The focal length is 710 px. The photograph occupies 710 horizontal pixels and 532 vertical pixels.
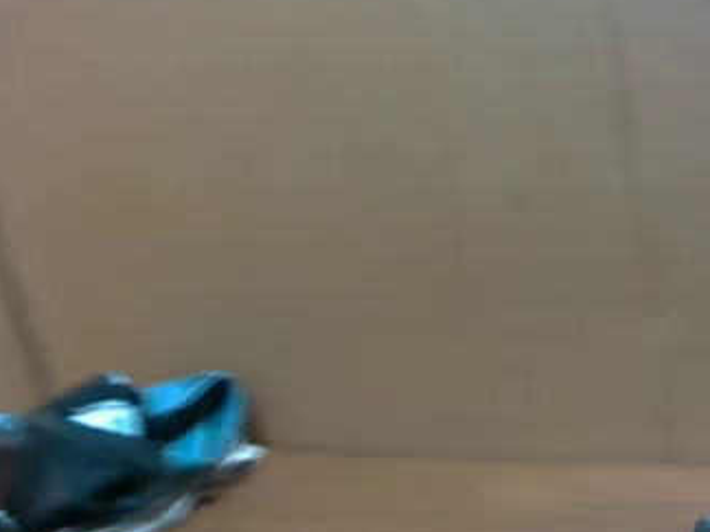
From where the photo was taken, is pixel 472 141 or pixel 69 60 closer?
pixel 472 141

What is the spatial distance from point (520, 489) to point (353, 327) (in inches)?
9.17

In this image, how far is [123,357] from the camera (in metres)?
0.946

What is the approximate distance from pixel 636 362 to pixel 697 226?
0.127 metres

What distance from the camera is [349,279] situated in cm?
73.2

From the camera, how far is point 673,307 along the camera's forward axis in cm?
58.0

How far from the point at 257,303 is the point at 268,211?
0.359 ft

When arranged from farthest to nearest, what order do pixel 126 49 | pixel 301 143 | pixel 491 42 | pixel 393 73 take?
pixel 126 49 → pixel 301 143 → pixel 393 73 → pixel 491 42

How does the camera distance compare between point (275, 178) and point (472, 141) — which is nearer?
point (472, 141)

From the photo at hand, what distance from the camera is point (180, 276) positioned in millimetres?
854

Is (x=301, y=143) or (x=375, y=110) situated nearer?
(x=375, y=110)

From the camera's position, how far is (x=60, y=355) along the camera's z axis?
1022mm

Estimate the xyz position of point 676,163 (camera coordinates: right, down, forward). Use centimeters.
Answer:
(25.0, -8.0, 55.5)

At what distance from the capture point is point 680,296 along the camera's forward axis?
0.575 meters

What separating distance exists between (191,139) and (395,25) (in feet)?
0.903

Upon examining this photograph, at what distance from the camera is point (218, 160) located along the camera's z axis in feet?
2.562

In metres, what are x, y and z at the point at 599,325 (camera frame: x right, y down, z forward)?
(0.212, 0.051, 0.613)

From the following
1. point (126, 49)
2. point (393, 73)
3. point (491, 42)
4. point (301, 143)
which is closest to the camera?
point (491, 42)

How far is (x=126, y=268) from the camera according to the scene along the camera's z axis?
35.46 inches

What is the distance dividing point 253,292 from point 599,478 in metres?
0.408

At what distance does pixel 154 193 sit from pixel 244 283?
0.158 meters

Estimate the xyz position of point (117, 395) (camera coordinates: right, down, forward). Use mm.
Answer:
(-272, 148, 809)

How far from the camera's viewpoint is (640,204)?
22.60 inches
